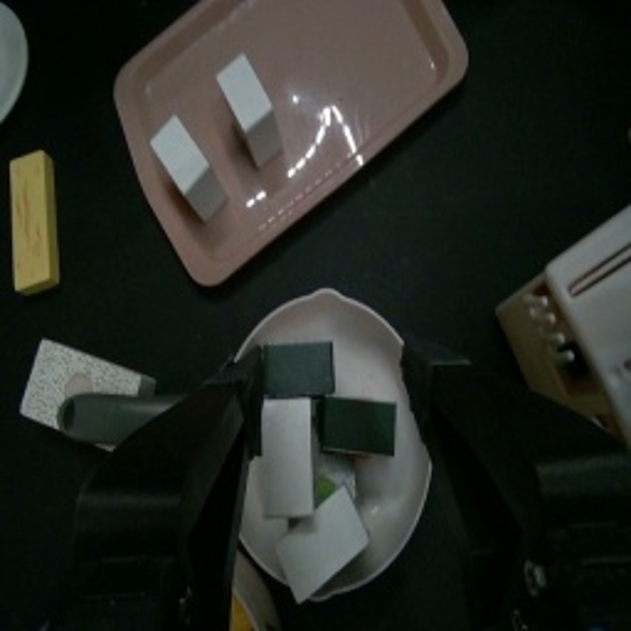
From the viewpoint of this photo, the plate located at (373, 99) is 27.6 cm away.
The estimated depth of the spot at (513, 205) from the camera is 26.0 cm.
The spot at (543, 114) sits 27.0 cm from the camera.
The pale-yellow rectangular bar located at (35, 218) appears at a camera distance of 27.5 cm.
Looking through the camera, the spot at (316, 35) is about 28.8 cm away.
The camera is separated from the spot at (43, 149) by 29.7 cm.
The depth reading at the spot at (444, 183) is 26.8 cm.
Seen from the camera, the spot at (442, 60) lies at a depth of 27.0 cm.
